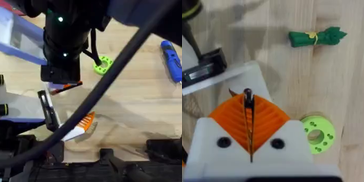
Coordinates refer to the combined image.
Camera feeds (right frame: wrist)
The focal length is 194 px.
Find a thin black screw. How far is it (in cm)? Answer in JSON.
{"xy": [248, 96], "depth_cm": 18.6}
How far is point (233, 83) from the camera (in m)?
0.21
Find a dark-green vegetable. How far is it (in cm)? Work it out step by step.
Pixel: (319, 36)
Endpoints: (290, 40), (346, 34)
Size in the image = sqrt((346 - 290)**2 + (40 - 34)**2) = 56 px
True size ~ 10.2 cm
Distance = focal length * true size / size in the image = 194 * 10.2 / 56 = 35.3 cm
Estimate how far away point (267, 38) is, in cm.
37.7
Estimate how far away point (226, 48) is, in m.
0.38
